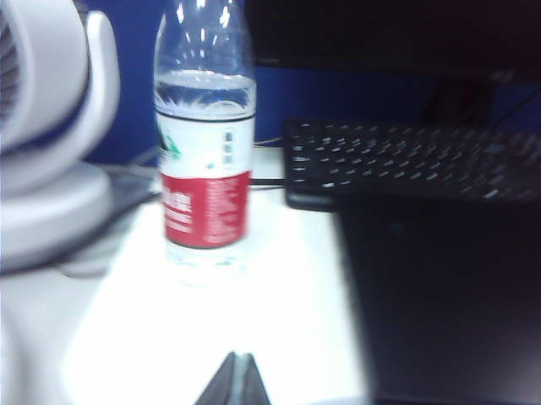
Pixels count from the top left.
Projected onto the approach axis, the distance from the fingertips to the lid at column 449, row 294 comes to 15 centimetres.
The lateral correction needed for the lid at column 449, row 294 is to the right.
